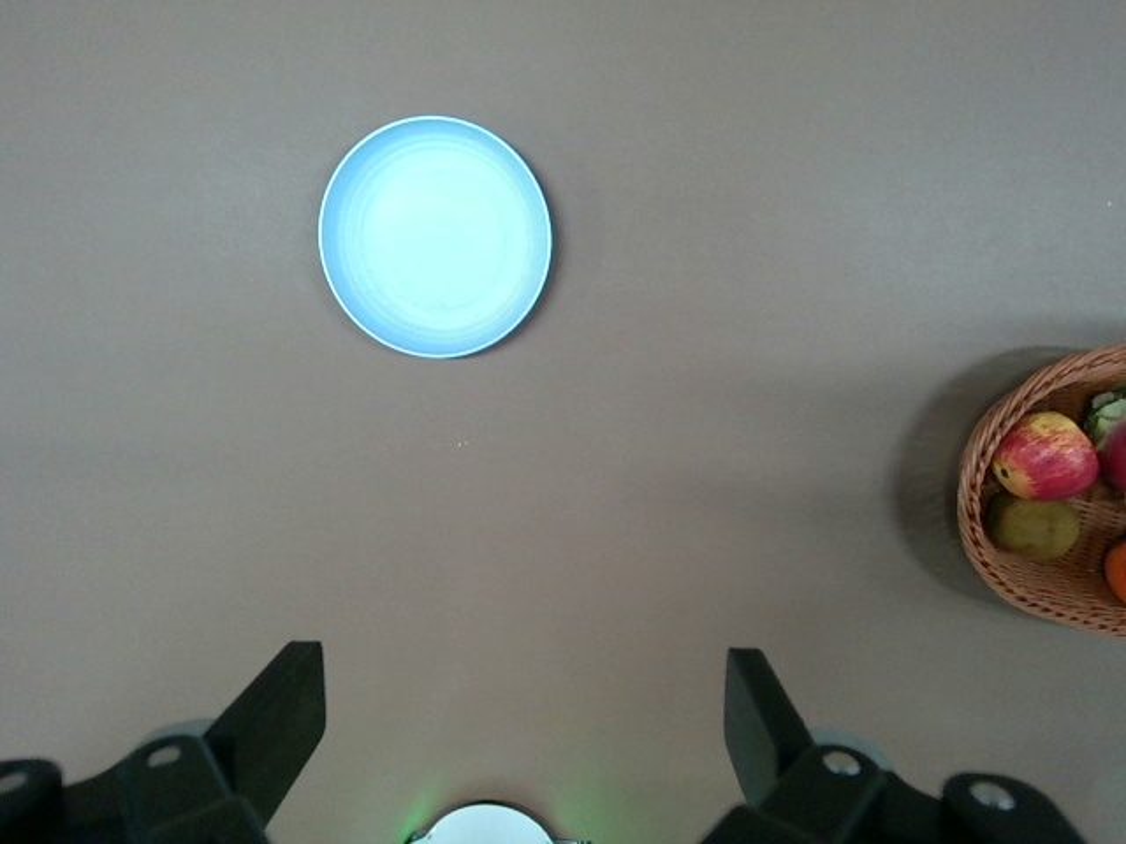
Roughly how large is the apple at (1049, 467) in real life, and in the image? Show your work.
Real span ≈ 6.9 cm
Edges: (1015, 423), (1070, 494)
Span in the image = √((1070 − 1015)² + (494 − 423)²) = 90 px
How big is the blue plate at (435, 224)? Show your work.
Real span ≈ 20.0 cm
Edges: (350, 152), (519, 321)
Span in the image = √((519 − 350)² + (321 − 152)²) = 239 px
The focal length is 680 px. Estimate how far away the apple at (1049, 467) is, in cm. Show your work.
Depth = focal length × real span / span in the image = 680 × 6.9 / 90 = 52.1 cm
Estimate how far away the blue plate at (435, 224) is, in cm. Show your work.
Depth = focal length × real span / span in the image = 680 × 20.0 / 239 = 56.9 cm
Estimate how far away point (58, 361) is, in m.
0.63
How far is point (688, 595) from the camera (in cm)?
66.2
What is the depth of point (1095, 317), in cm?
59.9
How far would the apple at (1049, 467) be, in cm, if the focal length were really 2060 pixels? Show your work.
Depth = focal length × real span / span in the image = 2060 × 6.9 / 90 = 157.9 cm
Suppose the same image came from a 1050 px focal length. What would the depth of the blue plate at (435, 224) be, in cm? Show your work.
Depth = focal length × real span / span in the image = 1050 × 20.0 / 239 = 87.9 cm
